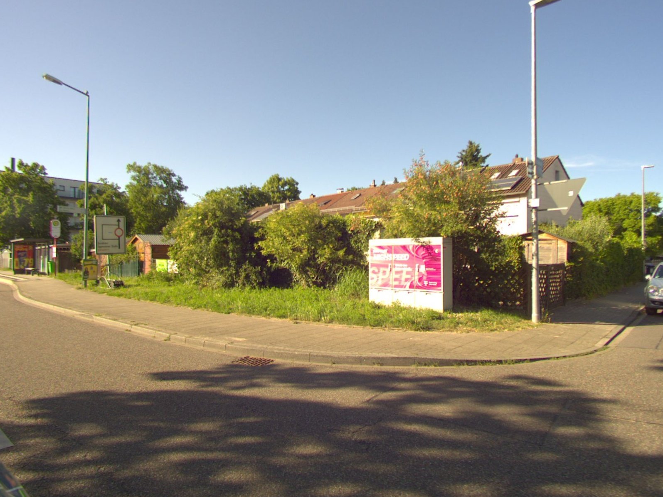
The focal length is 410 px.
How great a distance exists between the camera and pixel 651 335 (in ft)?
27.2

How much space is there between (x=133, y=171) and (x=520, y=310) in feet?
181

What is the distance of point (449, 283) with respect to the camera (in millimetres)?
9469

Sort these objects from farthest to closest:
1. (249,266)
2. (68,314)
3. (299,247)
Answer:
(249,266) → (299,247) → (68,314)

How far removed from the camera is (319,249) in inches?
541

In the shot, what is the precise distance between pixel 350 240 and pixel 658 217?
46729 millimetres

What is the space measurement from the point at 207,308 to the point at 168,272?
973 cm

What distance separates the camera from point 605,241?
15933 millimetres

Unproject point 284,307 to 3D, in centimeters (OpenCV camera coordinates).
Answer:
(-111, 134, 967)

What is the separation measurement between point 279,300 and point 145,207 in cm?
4839

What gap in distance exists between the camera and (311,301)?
10311 mm

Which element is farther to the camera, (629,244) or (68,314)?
(629,244)

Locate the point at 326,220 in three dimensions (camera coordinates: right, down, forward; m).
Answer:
(-0.18, -0.90, 13.47)

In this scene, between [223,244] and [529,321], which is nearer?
[529,321]

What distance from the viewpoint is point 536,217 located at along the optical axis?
952 cm

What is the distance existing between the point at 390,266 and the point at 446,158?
296cm

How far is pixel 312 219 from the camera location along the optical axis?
13001 millimetres

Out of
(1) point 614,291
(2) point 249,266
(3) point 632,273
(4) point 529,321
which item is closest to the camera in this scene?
(4) point 529,321

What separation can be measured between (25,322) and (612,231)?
1847 cm

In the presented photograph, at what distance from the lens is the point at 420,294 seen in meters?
9.74

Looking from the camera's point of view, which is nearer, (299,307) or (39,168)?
(299,307)

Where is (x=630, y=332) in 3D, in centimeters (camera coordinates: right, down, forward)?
(610, 166, 883)

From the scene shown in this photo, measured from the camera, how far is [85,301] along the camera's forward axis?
1260cm
